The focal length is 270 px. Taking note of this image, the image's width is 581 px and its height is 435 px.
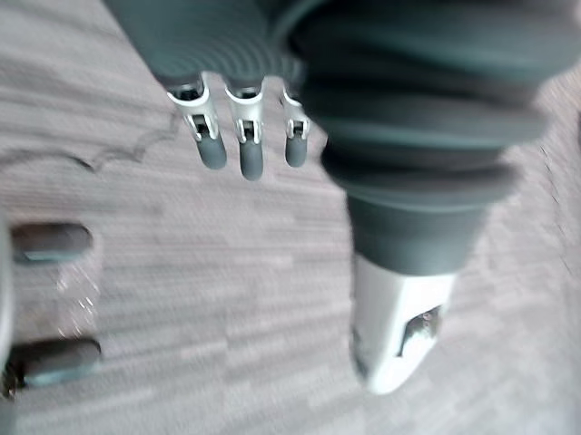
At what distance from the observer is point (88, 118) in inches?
20.75

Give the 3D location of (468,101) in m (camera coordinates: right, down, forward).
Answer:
(0.033, -0.024, 0.054)

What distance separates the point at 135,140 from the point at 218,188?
188 millimetres

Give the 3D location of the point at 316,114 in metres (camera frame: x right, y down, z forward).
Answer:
(0.005, -0.027, 0.068)

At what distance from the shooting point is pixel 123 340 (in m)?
0.541

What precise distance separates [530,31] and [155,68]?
0.095 meters

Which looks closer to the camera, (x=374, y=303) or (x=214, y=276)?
(x=374, y=303)

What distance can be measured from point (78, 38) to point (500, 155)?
2.418 ft

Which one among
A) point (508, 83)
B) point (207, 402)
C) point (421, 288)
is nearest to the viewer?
point (508, 83)

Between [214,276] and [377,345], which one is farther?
[214,276]

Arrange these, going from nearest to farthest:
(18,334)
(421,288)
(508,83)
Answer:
(508,83), (421,288), (18,334)

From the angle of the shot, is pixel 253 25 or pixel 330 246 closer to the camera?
pixel 253 25

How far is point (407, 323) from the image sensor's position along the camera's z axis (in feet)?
0.261

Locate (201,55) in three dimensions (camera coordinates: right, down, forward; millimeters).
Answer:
(-28, -49, 80)

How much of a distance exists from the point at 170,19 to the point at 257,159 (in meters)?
0.111

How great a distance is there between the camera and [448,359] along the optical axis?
1135 mm

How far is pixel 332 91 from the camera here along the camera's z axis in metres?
0.062

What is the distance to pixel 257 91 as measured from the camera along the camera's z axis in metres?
0.137

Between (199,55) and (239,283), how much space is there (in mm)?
627

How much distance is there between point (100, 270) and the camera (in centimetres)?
52.7

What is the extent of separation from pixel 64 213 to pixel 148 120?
238mm

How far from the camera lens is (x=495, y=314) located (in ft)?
4.450

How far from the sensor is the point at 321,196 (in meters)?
0.807
